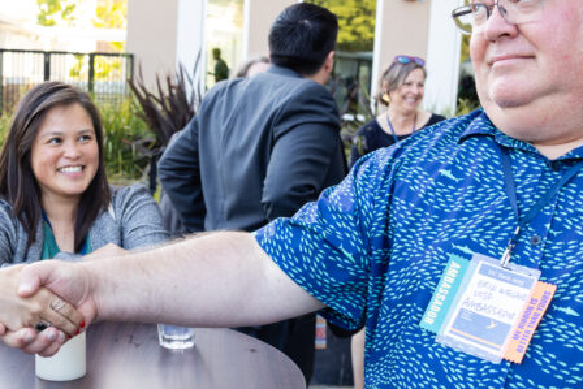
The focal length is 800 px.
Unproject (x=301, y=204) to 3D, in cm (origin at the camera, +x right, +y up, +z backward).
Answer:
(3, -4, -285)

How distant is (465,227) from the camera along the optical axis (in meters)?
1.35

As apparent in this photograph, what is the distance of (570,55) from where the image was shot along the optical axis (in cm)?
134

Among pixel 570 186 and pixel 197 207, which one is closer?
pixel 570 186

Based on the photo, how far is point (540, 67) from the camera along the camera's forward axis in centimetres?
134

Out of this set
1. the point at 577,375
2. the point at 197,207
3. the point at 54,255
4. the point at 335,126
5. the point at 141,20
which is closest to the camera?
the point at 577,375

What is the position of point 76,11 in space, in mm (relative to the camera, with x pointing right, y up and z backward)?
(-9794, 8357, -36002)

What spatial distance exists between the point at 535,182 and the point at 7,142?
1.64 m

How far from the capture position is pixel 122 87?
1244cm

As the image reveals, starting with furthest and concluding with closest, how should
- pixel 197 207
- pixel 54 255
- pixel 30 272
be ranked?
1. pixel 197 207
2. pixel 54 255
3. pixel 30 272

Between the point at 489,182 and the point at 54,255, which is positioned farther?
the point at 54,255

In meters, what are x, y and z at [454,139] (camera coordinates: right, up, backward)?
(0.28, 0.09, -1.47)

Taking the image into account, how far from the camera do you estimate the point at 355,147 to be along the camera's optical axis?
524 centimetres

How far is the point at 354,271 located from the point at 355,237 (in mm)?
64

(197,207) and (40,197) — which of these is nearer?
(40,197)

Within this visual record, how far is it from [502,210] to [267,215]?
1669mm

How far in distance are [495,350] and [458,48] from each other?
12612mm

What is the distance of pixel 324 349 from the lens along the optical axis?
196 inches

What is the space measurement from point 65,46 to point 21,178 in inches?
1267

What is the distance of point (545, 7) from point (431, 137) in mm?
288

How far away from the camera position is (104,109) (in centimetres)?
868

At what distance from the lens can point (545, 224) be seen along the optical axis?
4.23ft

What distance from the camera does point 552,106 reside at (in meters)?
1.34
